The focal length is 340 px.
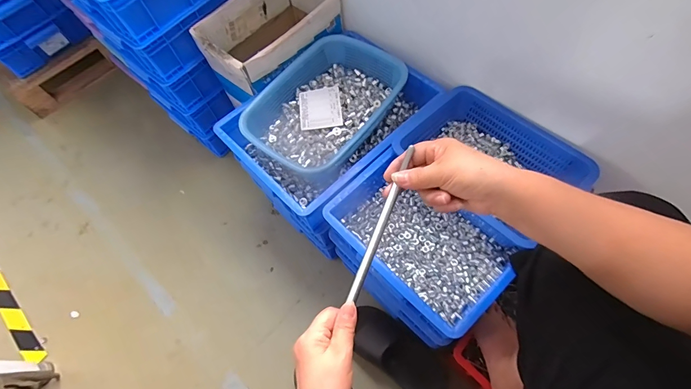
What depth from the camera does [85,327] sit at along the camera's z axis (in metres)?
0.885

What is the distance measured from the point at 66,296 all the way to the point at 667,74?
4.439 ft

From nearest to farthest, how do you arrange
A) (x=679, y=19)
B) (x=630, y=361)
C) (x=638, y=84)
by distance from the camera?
(x=630, y=361) < (x=679, y=19) < (x=638, y=84)

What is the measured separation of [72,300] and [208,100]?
64.7cm

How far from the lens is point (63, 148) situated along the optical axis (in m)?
1.113

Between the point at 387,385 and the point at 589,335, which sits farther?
the point at 387,385

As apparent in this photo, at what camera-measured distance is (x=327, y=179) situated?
2.389 feet

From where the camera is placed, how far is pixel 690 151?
1.797 ft

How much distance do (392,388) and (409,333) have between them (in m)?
0.123

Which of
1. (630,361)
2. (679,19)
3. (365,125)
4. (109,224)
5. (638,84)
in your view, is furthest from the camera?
(109,224)

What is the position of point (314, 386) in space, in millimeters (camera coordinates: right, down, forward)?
(-31, 191, 342)

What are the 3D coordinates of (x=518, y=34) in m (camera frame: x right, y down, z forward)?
(0.311, -0.289, 0.623)

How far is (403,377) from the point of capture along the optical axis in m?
0.732

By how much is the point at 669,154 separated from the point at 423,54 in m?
0.493

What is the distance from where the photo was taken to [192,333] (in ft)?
2.793

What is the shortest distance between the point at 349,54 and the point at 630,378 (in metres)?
0.737

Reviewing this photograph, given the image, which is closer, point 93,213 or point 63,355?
point 63,355

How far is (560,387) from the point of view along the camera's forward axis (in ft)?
1.348

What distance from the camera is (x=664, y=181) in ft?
1.958

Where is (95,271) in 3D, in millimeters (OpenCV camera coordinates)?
(-695, 212, 952)

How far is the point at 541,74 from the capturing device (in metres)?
0.639

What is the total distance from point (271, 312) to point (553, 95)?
77.7 centimetres

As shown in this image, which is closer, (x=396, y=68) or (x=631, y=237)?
(x=631, y=237)
